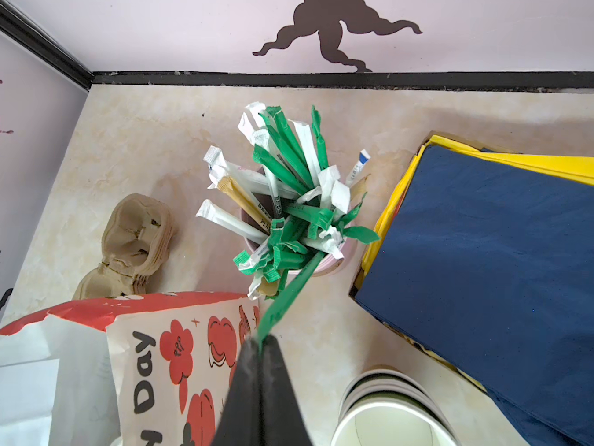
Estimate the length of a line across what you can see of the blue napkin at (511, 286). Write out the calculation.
Actual span ≈ 19.9 cm
Edge pixels: (483, 384), (544, 174)
Span in the image = √((544 - 483)² + (384 - 174)²) = 219 px
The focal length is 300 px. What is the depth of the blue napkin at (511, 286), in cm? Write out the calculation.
Depth = focal length · actual span / span in the image = 300 · 19.9 / 219 = 27.3 cm
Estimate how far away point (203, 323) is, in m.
0.260
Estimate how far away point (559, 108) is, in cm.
35.6
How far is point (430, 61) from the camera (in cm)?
42.9
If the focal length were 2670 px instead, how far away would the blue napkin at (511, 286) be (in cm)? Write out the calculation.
Depth = focal length · actual span / span in the image = 2670 · 19.9 / 219 = 242.6 cm
